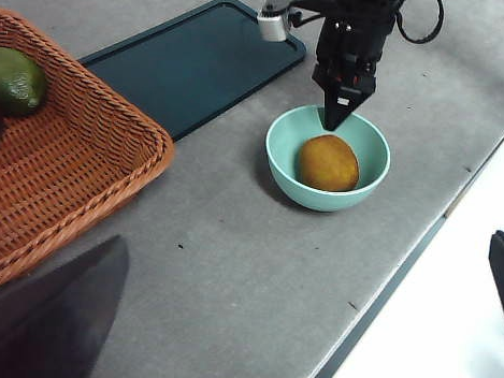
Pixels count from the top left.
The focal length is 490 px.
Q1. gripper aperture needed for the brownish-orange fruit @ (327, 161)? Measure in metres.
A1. About 0.058 metres

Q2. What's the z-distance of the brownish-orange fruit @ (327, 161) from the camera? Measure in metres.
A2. About 0.464 metres

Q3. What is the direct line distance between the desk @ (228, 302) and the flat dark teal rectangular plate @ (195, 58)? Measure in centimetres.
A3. About 31.2 centimetres

